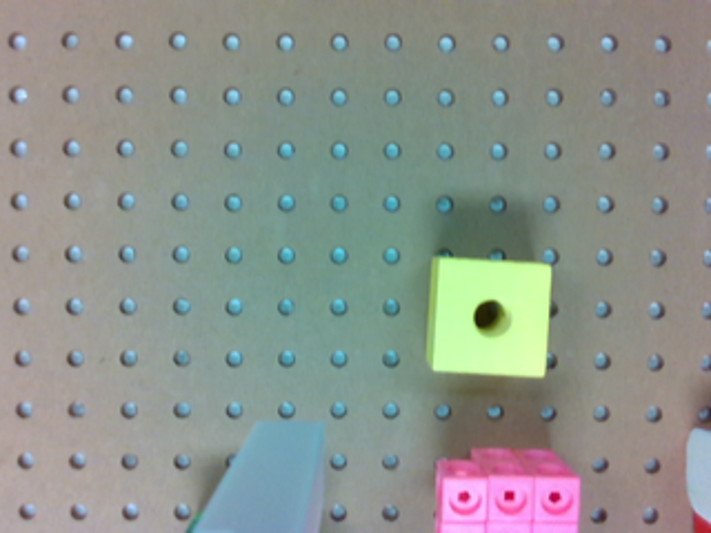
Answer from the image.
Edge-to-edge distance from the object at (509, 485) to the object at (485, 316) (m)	0.039 m
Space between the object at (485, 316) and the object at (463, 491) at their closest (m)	0.040 m
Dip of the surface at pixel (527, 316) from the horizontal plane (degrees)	1°
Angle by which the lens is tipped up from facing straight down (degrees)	3°
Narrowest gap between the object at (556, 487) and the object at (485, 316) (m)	0.041 m
